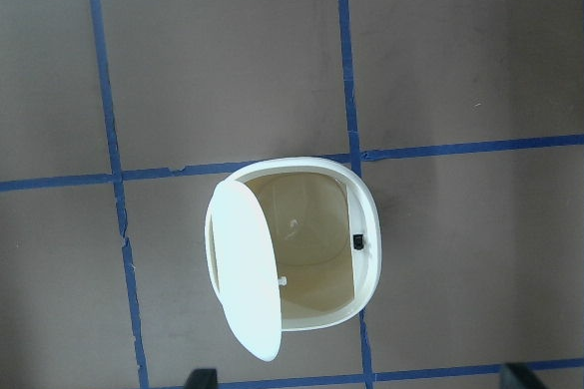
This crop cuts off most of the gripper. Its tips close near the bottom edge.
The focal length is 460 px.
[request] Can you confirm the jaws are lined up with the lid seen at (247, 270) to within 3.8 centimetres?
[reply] no
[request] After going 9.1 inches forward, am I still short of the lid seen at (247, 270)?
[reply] no
